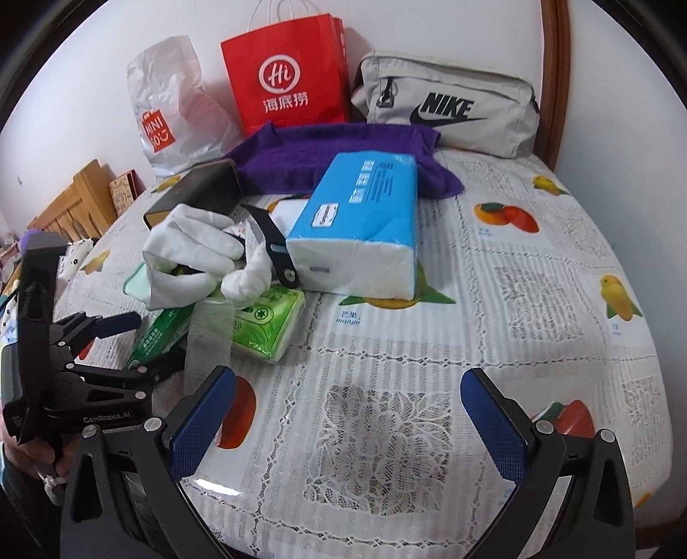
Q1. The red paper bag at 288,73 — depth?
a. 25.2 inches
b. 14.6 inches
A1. b

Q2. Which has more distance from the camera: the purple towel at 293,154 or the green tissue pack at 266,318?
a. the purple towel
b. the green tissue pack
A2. a

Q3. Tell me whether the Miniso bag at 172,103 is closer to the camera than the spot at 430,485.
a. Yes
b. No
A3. b

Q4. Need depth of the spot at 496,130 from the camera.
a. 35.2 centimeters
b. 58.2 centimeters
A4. a

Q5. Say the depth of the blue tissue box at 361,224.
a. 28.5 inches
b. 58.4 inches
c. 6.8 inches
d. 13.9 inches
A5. c

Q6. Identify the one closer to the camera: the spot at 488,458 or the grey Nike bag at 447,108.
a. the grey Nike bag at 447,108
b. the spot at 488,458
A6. b

